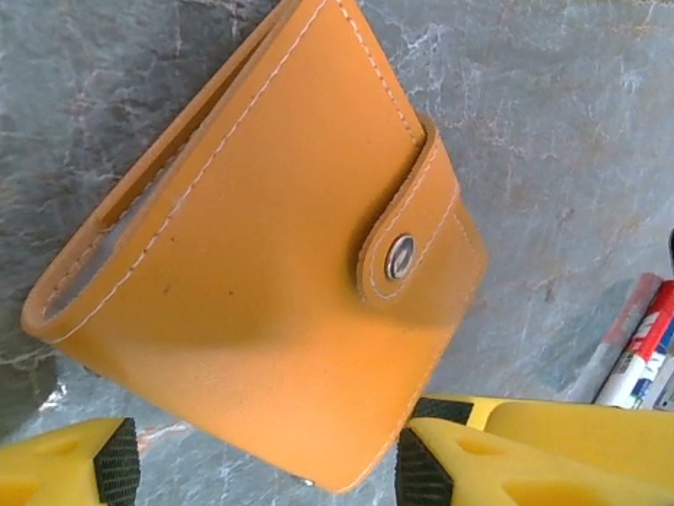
In image coordinates, is the orange card holder at (267, 274) located right or left of the strap at (406, 232)?
[A] right [B] left
B

So the gripper's too close to the strap at (406, 232) — which way should it move in the image, up or down?
[A] up [B] down
B

